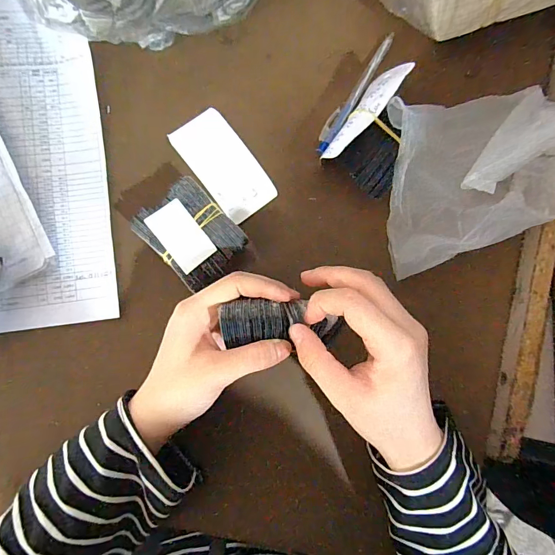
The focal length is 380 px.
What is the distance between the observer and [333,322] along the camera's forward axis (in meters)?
0.263

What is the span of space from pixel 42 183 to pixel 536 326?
44.4 cm

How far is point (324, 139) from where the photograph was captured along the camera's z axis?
0.345m

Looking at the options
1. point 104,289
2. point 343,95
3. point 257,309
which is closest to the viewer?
point 257,309

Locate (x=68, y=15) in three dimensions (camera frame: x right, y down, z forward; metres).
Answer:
(-0.145, -0.182, 0.262)

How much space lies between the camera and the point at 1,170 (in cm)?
31.3

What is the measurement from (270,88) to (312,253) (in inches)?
6.29

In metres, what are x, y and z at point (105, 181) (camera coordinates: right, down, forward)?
(-0.148, -0.083, 0.326)

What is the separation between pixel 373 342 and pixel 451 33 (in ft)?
0.987

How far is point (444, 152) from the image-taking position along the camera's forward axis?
347mm

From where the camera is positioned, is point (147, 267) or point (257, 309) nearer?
point (257, 309)

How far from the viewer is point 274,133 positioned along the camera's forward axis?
13.73 inches

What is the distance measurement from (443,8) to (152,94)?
26.3 centimetres

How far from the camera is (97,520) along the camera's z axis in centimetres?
26.5

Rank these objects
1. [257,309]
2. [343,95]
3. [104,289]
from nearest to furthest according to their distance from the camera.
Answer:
1. [257,309]
2. [104,289]
3. [343,95]

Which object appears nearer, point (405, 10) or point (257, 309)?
point (257, 309)

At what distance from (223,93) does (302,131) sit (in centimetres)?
8.1

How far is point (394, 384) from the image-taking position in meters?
0.234

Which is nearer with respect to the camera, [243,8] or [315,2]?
[243,8]

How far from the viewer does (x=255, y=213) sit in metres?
0.338

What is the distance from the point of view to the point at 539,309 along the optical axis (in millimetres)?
332

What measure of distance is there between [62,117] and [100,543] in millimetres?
343

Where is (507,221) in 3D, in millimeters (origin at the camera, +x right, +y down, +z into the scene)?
(192, -47, 314)
